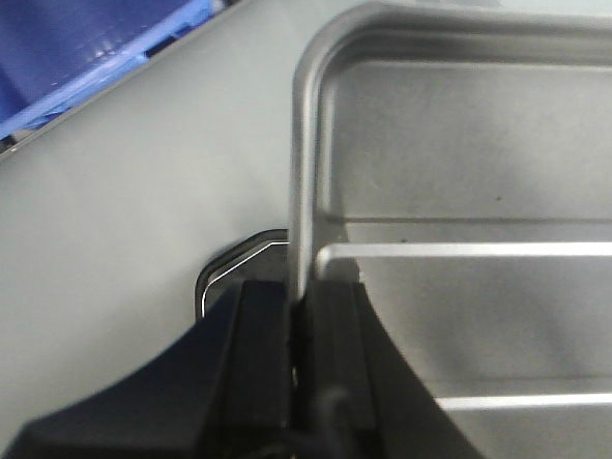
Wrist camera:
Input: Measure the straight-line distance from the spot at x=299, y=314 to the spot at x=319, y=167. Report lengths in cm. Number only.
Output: 3.8
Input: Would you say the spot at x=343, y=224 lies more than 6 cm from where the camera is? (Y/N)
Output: Y
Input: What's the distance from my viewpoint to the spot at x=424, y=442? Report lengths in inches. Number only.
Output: 2.5
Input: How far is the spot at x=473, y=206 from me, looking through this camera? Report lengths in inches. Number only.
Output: 5.1
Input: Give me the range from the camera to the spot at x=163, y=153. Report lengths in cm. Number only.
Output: 87.4
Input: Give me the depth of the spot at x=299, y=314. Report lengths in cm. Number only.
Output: 10.4
